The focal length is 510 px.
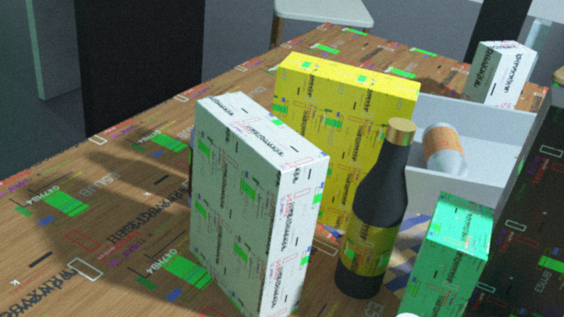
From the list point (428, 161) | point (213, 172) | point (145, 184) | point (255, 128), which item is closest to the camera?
point (255, 128)

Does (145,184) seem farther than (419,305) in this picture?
Yes

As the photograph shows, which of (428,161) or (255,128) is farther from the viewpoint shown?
(428,161)

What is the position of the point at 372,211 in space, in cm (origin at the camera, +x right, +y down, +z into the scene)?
(9.9, 5.8, 55.5)

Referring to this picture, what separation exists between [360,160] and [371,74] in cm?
11.2

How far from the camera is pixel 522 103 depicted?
1.216 metres

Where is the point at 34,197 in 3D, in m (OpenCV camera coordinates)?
(-0.343, 0.054, 0.708)

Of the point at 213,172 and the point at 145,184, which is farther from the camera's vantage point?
the point at 145,184

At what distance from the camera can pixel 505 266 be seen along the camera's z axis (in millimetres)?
546

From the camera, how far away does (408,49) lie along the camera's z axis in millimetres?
1441

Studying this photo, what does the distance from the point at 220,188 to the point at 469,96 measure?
28.54 inches

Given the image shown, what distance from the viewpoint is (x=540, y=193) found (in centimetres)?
49.3

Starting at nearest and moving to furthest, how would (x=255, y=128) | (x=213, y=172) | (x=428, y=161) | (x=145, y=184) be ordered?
(x=255, y=128), (x=213, y=172), (x=145, y=184), (x=428, y=161)

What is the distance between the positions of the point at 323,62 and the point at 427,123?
1.415 ft

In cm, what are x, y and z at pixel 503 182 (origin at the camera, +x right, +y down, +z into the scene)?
(39.2, 4.3, 89.2)

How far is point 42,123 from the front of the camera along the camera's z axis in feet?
6.661

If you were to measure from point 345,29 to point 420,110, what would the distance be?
60.2 cm

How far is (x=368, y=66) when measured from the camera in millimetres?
1293

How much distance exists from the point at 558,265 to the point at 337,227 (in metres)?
0.296

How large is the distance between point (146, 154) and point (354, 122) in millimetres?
367

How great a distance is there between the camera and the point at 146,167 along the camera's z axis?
0.802 metres

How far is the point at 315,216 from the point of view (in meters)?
0.520

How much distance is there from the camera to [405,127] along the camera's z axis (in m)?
0.521
